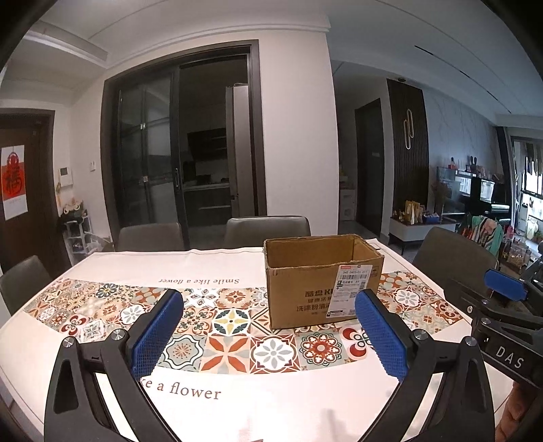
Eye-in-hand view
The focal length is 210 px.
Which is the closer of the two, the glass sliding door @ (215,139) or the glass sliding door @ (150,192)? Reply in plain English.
The glass sliding door @ (150,192), by the look of it.
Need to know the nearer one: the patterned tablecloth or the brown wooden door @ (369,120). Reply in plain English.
Closer: the patterned tablecloth
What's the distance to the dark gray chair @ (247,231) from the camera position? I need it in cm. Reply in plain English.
The dark gray chair @ (247,231) sits about 88.2 cm away.
